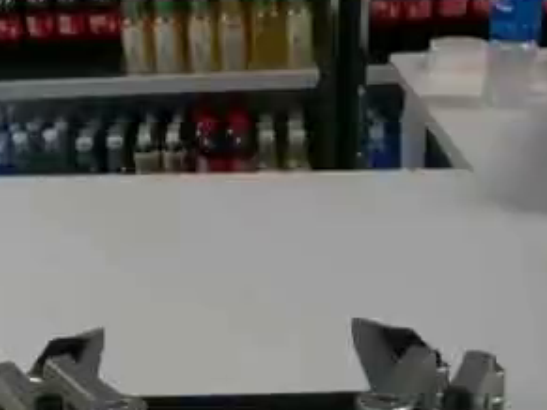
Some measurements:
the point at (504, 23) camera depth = 87.7 cm
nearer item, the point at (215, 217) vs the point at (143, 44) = the point at (215, 217)
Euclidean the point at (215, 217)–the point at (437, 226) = 21.0 cm
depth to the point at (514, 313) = 47.0 cm
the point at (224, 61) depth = 137.8 cm
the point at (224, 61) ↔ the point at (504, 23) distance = 66.0 cm
